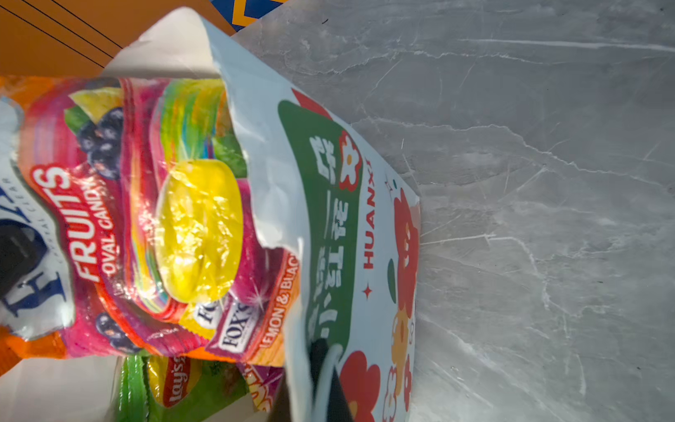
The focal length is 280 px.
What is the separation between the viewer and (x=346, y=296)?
10.8 centimetres

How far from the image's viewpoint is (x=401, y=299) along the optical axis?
167 millimetres

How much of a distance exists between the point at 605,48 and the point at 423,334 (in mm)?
304

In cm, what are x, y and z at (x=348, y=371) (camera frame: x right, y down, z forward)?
(0.3, 5.6, 10.9)

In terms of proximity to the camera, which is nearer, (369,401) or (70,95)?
(70,95)

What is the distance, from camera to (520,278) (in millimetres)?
273

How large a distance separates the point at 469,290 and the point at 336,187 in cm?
23.3

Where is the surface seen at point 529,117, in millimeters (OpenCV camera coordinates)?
(188, -87, 291)

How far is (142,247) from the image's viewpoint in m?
0.089

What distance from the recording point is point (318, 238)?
0.294 feet

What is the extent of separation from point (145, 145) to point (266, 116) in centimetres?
4.2

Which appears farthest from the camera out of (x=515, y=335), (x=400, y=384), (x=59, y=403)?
(x=515, y=335)

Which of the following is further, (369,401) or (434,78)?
(434,78)

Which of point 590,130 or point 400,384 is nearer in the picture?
point 400,384

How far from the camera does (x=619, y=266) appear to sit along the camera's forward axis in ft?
0.828

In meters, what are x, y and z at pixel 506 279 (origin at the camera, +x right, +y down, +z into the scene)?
(0.153, 0.058, 0.276)

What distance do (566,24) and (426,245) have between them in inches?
9.75

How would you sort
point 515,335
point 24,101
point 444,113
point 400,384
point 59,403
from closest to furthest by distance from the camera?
point 24,101 → point 59,403 → point 400,384 → point 515,335 → point 444,113

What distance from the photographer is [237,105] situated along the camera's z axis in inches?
3.05

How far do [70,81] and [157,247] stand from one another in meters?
0.067

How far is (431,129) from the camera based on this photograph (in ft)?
1.058

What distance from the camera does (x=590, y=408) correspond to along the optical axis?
0.245 metres

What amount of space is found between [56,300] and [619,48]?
0.438 meters
